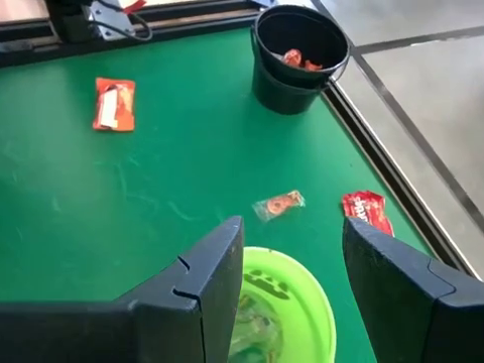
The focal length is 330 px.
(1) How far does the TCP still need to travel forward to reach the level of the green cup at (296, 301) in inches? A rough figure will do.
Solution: 7
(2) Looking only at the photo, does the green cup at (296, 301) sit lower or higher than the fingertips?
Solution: lower
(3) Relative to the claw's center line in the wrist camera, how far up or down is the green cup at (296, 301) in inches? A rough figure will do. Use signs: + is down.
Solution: 7
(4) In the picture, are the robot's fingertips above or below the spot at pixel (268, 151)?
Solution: below
